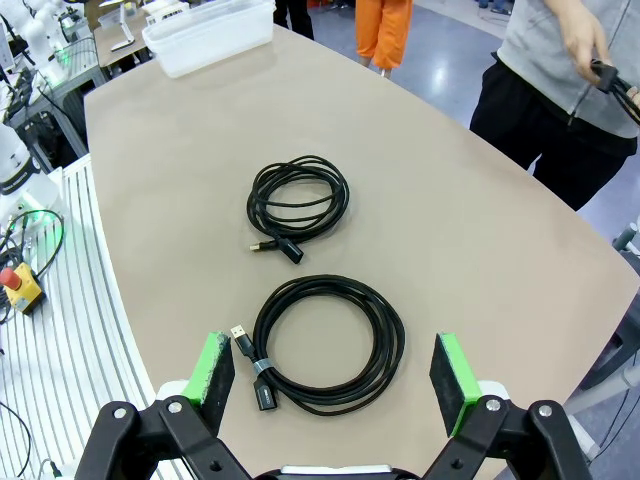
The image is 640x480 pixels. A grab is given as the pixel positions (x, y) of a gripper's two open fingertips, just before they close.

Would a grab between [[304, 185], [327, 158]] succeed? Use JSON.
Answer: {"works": true}

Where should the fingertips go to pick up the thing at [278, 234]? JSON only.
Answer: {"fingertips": [[241, 219], [278, 211]]}

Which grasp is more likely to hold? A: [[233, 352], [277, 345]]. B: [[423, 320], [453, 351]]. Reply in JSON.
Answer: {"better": "A", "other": "misses"}

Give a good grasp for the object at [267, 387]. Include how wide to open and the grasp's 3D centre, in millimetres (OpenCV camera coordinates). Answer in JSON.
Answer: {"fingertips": [[320, 435], [325, 370]], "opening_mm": 68, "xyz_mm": [1, 153, 338]}

